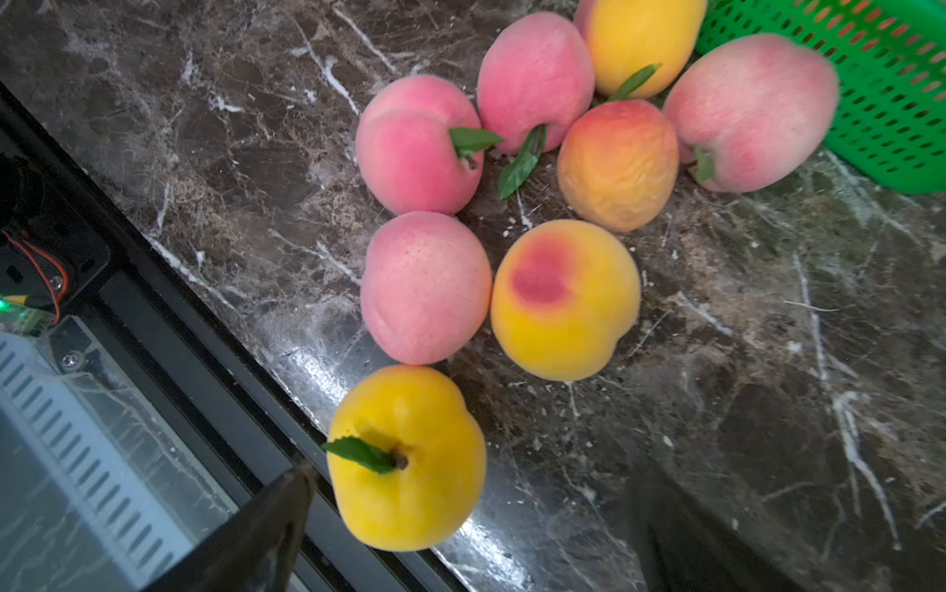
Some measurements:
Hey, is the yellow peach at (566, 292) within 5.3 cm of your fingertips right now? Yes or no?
No
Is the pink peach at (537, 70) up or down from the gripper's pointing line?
Up
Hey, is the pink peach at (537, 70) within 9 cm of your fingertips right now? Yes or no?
No
